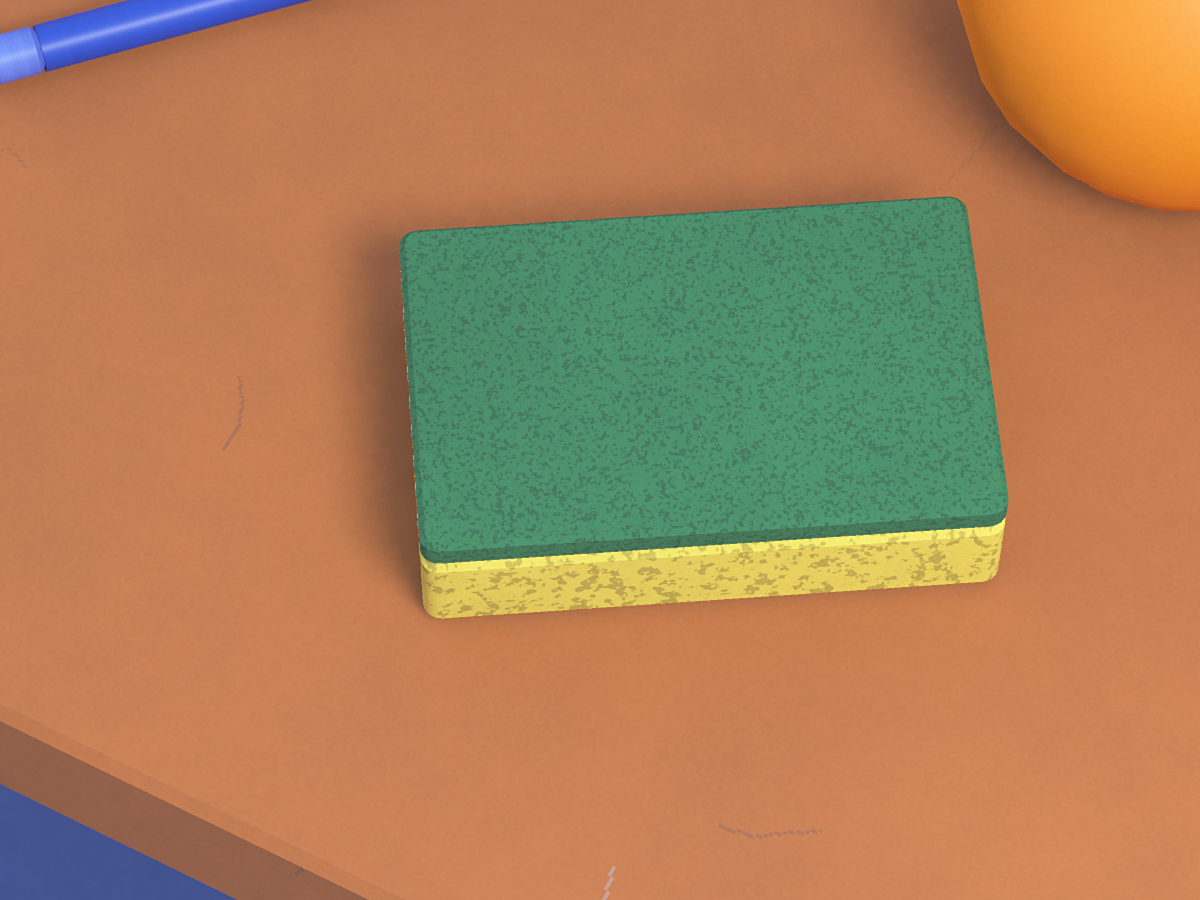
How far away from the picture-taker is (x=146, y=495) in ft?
2.617

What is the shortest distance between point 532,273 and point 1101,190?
0.101 meters

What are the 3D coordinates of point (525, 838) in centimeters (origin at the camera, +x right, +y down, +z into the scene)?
(-1.2, 6.3, 76.4)

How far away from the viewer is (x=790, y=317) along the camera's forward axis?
2.580 ft

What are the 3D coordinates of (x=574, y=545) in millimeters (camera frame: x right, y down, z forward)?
(-4, 16, 766)

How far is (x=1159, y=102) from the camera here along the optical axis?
77.6cm

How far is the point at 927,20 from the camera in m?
0.850

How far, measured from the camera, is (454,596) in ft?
2.550

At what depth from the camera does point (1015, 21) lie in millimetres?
786

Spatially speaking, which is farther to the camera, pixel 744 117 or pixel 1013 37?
pixel 744 117

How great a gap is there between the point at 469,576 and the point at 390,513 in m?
0.030

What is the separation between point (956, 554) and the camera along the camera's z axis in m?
0.778

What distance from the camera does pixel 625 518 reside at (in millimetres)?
766

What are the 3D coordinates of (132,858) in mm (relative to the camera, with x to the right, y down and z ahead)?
(-171, 149, 1710)

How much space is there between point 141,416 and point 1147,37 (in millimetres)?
184

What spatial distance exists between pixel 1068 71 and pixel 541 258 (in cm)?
9.4

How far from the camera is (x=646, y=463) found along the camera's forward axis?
77.1 centimetres

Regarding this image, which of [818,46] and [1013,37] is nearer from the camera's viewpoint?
[1013,37]

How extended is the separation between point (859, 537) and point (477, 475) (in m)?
0.064

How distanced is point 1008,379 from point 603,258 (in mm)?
75
